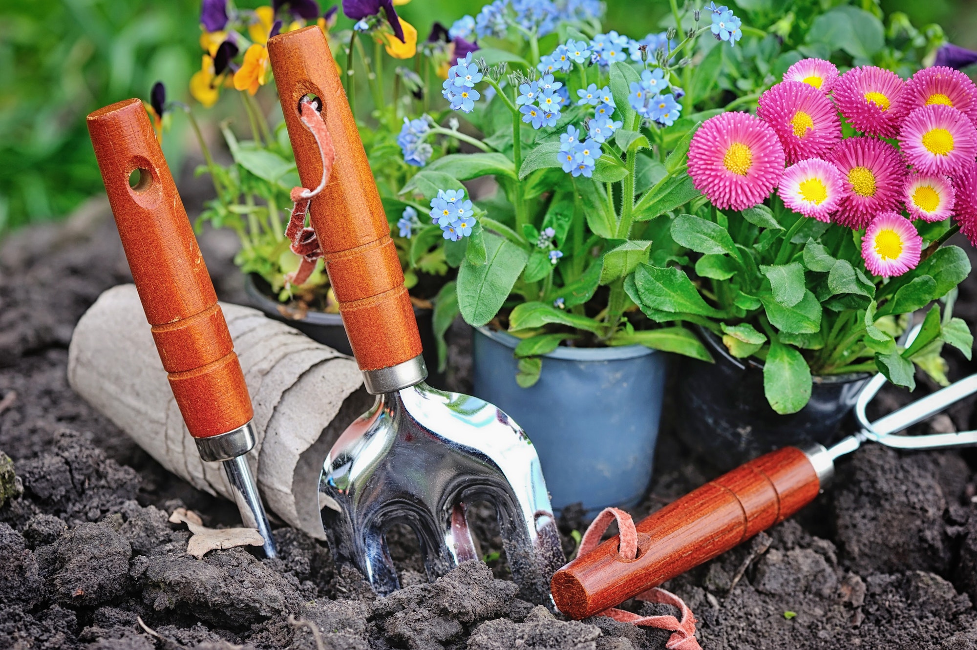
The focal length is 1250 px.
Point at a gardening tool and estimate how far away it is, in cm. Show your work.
Position in the image: (385, 343)
Opposite edges: (283, 34), (521, 597)
Size in pixels = sqrt((521 - 283)**2 + (597 - 34)**2) = 611 px
Actual size ~ 23.3 cm
Distance = focal length * actual size / size in pixels = 1250 * 23.3 / 611 = 47.7 cm
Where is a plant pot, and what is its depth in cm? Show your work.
Position in the image: (334, 326)
Opposite edges: (248, 297), (435, 355)
Size in pixels = sqrt((435 - 248)**2 + (355 - 297)**2) = 196 px
Actual size ~ 8.9 cm
Distance = focal length * actual size / size in pixels = 1250 * 8.9 / 196 = 56.8 cm
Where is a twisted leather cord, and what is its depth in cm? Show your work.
Position in the image: (305, 197)
Opposite edges: (299, 285), (312, 103)
Size in pixels = sqrt((312 - 299)**2 + (285 - 103)**2) = 182 px
Actual size ~ 6.6 cm
Distance = focal length * actual size / size in pixels = 1250 * 6.6 / 182 = 45.3 cm
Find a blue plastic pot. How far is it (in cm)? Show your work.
Position in the image: (580, 415)
Opposite edges: (475, 333), (650, 470)
Size in pixels = sqrt((650 - 475)**2 + (470 - 333)**2) = 222 px
Actual size ~ 9.4 cm
Distance = focal length * actual size / size in pixels = 1250 * 9.4 / 222 = 52.9 cm
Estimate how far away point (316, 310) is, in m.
0.576
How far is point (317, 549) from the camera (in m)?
0.502
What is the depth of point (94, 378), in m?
0.554
